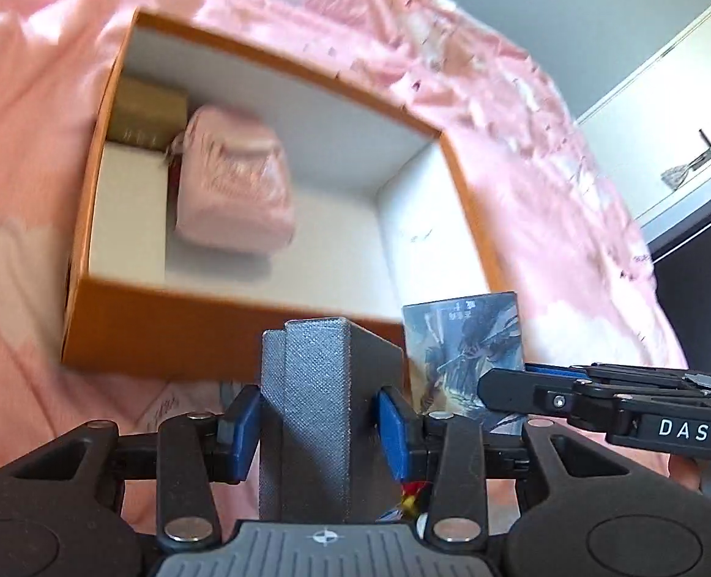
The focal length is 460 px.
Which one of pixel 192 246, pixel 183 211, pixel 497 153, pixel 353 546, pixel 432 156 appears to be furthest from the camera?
pixel 497 153

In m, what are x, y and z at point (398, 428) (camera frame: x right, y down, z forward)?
(0.011, 0.036, 0.113)

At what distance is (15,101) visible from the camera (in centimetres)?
25.2

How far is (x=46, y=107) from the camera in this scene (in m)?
0.269

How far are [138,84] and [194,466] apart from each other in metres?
0.296

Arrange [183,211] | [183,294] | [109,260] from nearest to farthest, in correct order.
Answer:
[183,294]
[109,260]
[183,211]

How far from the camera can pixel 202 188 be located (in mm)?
281

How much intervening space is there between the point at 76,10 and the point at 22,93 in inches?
4.09

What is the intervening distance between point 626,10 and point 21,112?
8.583ft

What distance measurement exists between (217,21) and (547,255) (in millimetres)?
436

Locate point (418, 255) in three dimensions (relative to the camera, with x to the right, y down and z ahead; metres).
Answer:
(0.059, -0.030, 0.422)

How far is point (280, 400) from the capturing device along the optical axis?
5.23 inches

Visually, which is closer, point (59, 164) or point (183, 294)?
point (183, 294)

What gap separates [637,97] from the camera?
6.729 ft

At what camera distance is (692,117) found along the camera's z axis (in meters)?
1.756

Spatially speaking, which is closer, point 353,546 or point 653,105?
point 353,546

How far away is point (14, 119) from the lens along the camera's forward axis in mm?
249

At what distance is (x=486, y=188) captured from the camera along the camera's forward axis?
48.0cm

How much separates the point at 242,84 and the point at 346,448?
29.5 centimetres

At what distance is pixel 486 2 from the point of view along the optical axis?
1812 millimetres

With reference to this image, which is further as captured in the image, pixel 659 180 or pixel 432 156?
pixel 659 180

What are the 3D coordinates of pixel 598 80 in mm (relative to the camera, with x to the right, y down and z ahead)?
(1420, -1182, 2167)

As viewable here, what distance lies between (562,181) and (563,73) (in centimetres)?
175.0
